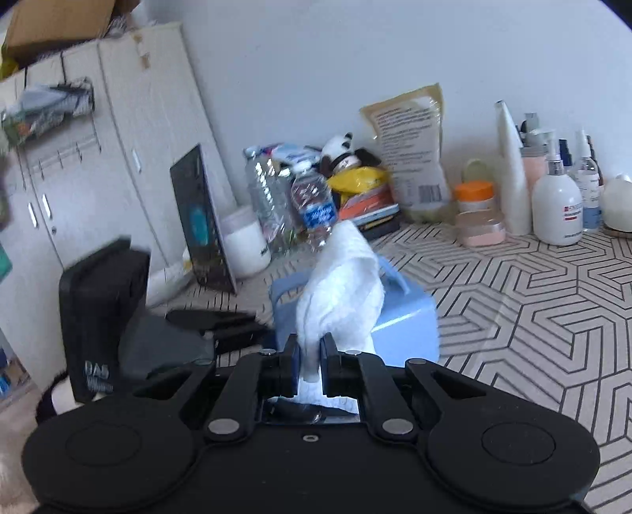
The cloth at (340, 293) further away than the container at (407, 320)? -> no
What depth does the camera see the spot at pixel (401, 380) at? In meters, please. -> about 0.084 meters
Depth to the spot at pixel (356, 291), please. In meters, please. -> about 0.137 meters
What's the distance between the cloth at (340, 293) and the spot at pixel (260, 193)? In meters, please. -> about 0.427 meters
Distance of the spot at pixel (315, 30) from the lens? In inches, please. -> about 21.7 inches
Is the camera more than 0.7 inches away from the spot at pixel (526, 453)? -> yes
